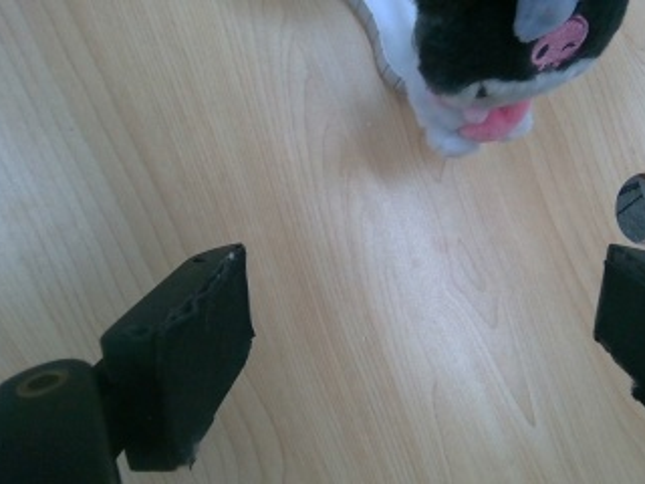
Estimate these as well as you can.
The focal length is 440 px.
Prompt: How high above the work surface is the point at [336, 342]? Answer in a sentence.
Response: It's 0.0 inches up.

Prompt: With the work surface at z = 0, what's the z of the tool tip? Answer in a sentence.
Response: I'd estimate 6.0 inches.

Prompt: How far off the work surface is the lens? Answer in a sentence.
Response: It's 10.2 inches up.

